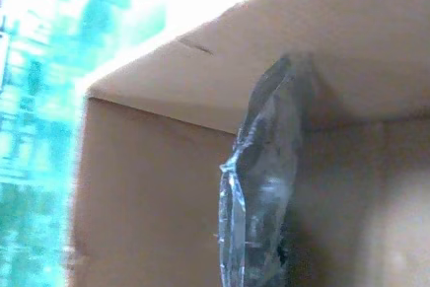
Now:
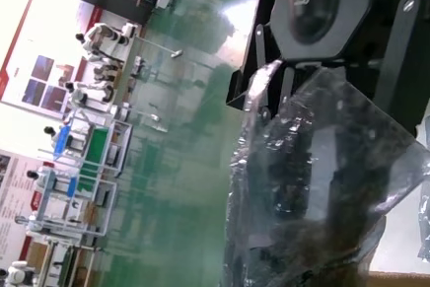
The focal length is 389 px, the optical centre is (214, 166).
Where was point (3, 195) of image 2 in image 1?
out of view
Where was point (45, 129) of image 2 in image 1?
out of view
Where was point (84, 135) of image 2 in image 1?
out of view
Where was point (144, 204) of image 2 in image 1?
[30, 125]
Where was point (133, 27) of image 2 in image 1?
out of view
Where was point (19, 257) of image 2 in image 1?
out of view
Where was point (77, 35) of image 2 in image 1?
out of view
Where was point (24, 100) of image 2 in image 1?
out of view
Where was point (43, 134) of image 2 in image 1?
out of view
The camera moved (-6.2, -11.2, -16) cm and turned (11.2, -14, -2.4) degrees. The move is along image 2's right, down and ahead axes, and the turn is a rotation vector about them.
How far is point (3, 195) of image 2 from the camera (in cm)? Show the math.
Match in image 1: out of view, so can't triangulate
Estimated depth ≈ 632.3 cm
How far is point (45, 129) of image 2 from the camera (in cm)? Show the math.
Match in image 1: out of view, so can't triangulate
Estimated depth ≈ 629.5 cm
